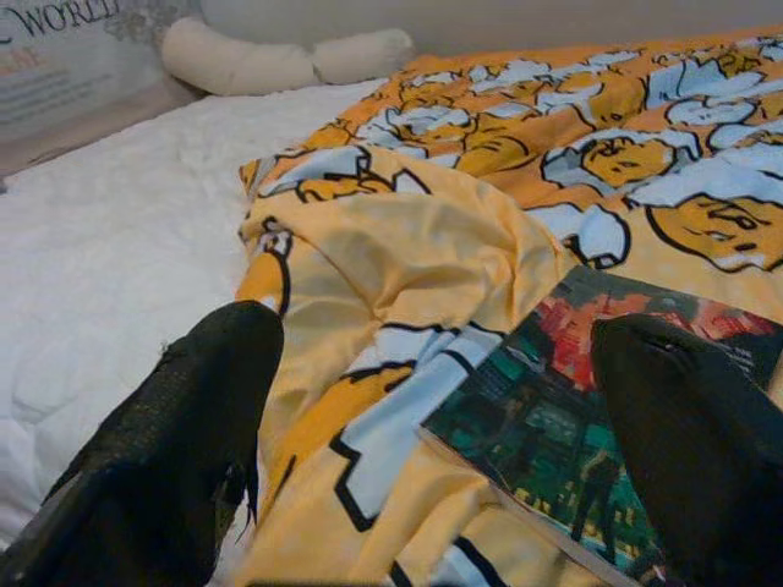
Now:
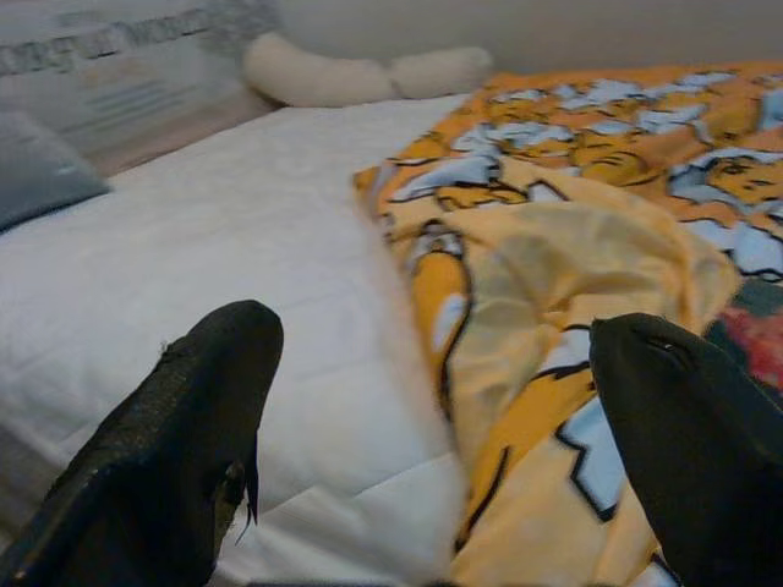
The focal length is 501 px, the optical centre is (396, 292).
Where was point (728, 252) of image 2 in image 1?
[575, 238]
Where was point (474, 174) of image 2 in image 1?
[344, 165]
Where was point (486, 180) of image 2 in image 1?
[356, 171]
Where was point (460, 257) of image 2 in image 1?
[284, 256]
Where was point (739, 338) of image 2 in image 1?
[551, 328]
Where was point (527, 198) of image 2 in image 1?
[393, 189]
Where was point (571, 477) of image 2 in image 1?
[337, 487]
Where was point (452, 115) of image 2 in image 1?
[362, 101]
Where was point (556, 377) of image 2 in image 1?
[352, 380]
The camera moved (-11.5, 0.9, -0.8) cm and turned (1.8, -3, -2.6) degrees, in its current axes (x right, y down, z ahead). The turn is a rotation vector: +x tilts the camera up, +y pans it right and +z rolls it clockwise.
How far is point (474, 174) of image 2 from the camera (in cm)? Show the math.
Same point in image 1: (344, 165)
Lens distortion: small
Corrected for the turn = (344, 165) rotated by (-1.8, 3, 2.6) degrees = (376, 180)
Parallax in x = 376 - 474 = -98 px
Pixels from centre = 376 - 396 = -20 px
Depth = (focal length * move right - pixels from centre * move ahead) / parallax = (501 * (-11.5) - (-20) * (-0.8)) / (-98) = (-5761.5 - 16) / (-98) = -5777.5 / (-98) = 59.0 cm
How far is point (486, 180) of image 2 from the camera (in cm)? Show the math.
Same point in image 1: (356, 171)
Lens distortion: small
Corrected for the turn = (356, 171) rotated by (-1.8, 3, 2.6) degrees = (388, 187)
Parallax in x = 388 - 486 = -98 px
Pixels from centre = 388 - 396 = -8 px
Depth = (focal length * move right - pixels from centre * move ahead) / parallax = (501 * (-11.5) - (-8) * (-0.8)) / (-98) = (-5761.5 - 6.4) / (-98) = -5767.9 / (-98) = 58.9 cm
